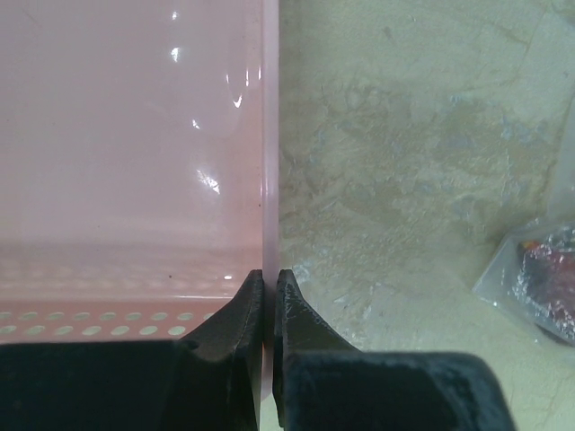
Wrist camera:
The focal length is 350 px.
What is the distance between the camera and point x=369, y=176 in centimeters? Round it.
~21 centimetres
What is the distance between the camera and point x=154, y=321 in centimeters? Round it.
~20 centimetres
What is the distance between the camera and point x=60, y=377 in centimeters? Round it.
~3 centimetres
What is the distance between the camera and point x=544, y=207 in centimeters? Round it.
~21 centimetres
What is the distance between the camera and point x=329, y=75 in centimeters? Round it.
~20 centimetres
